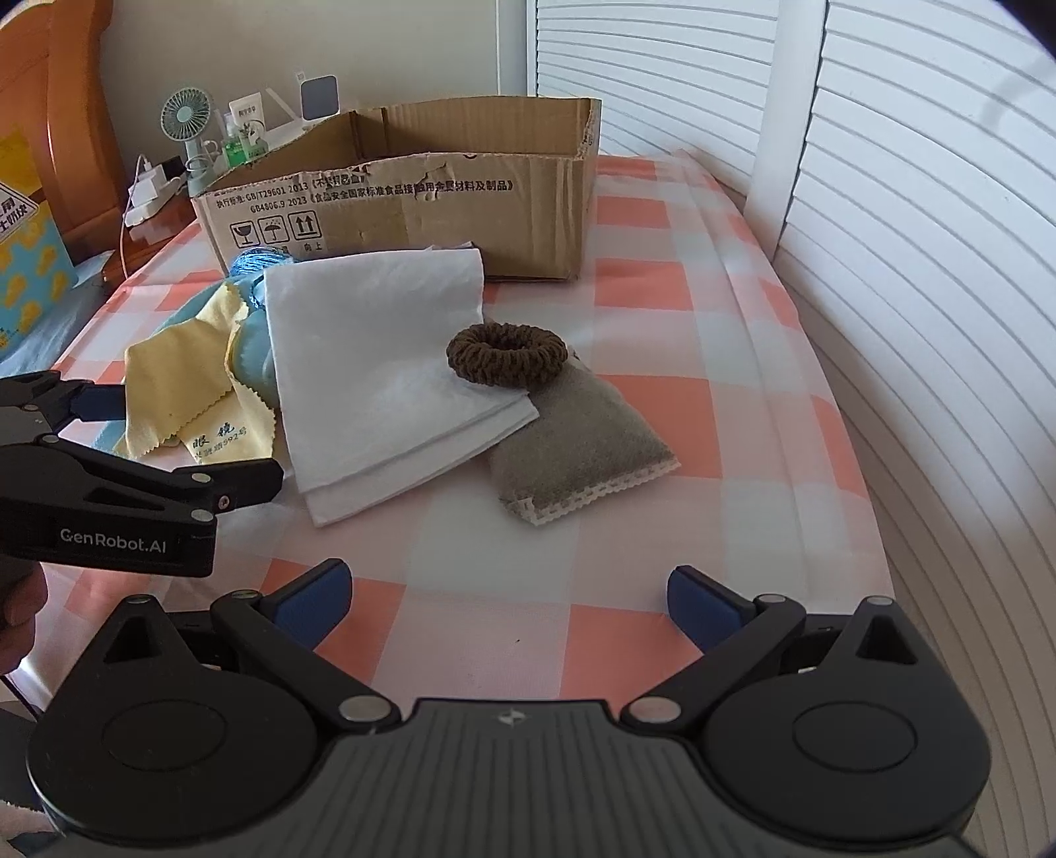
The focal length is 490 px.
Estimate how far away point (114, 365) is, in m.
0.259
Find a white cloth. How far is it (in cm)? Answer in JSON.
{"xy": [379, 415], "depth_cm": 19.1}
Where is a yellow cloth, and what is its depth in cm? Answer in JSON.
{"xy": [185, 391], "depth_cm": 20.8}
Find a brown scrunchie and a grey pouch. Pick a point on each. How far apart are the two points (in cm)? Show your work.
Brown scrunchie: at (507, 356), depth ≈ 18.2 cm
Grey pouch: at (588, 445), depth ≈ 17.6 cm
Gap in the image plane ≈ 4.4 cm
Depth gap = 18.2 − 17.6 = 0.6 cm
Total distance = √(gap in the image plane² + depth gap²) = √(4.4² + 0.6²) = 4.4 cm
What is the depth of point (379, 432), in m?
0.187
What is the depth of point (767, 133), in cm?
30.0
